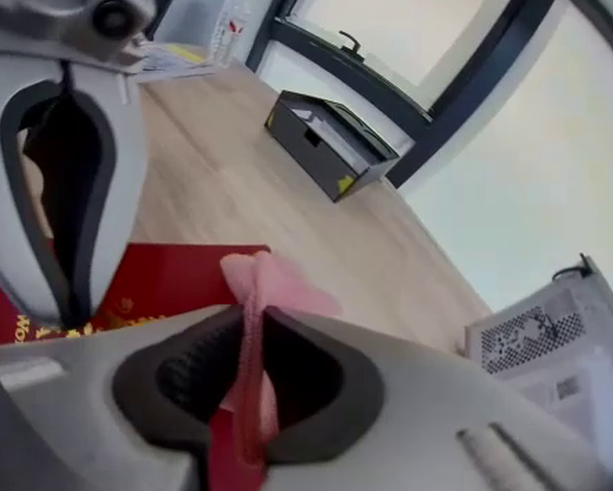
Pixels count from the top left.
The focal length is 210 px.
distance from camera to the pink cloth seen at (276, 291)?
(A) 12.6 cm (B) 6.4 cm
A
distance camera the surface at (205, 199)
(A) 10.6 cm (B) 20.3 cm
B
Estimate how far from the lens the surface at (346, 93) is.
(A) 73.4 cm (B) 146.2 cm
A
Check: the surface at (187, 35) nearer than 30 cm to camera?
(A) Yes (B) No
B
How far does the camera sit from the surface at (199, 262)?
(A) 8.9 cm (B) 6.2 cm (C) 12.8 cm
C
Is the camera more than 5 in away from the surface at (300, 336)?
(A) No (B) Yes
A
